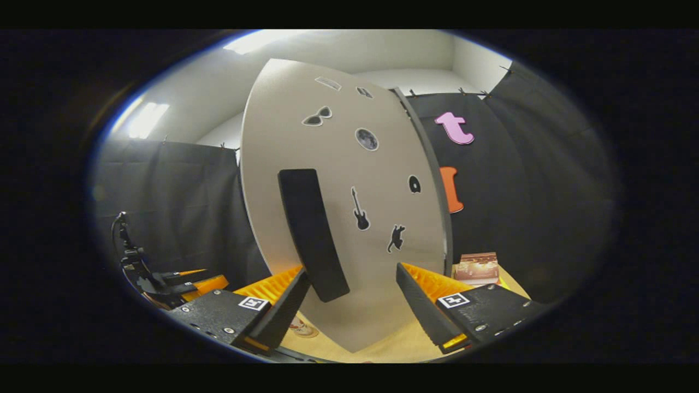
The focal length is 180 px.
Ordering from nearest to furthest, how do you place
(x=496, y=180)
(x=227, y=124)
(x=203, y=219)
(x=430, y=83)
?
(x=496, y=180) < (x=203, y=219) < (x=430, y=83) < (x=227, y=124)

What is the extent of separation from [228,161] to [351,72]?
1.730 m

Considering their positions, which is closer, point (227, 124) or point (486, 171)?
point (486, 171)

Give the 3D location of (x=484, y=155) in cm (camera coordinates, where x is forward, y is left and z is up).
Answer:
(71.5, -73.8, 28.6)

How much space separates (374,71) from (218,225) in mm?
2347

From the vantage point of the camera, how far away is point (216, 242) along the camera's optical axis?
3.360 feet

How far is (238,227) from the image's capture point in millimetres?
1041

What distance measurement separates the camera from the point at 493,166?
691 mm

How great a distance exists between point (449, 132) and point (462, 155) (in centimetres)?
17.0

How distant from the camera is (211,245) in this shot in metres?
1.019

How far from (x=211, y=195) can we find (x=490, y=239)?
185.7cm

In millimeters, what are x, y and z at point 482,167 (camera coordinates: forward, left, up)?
(720, -713, 207)

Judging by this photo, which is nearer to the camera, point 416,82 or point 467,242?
point 467,242

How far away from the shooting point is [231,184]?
3.555 ft

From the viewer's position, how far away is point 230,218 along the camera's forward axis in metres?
1.034

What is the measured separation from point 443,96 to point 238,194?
1662 mm

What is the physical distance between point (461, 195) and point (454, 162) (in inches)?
7.85

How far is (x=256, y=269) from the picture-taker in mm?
1077

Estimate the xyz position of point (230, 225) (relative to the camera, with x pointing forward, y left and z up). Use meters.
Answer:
(1.034, 0.877, -0.200)

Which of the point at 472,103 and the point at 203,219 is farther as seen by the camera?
the point at 203,219

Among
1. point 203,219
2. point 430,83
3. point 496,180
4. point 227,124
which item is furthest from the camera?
point 227,124

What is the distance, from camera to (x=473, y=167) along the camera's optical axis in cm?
74.2

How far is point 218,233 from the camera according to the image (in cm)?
102.3
